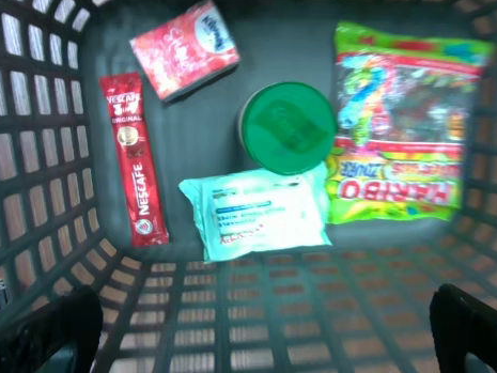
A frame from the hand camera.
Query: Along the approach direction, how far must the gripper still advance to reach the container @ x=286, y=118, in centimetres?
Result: About 16.3 centimetres.
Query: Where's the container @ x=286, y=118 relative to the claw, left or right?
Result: Right.
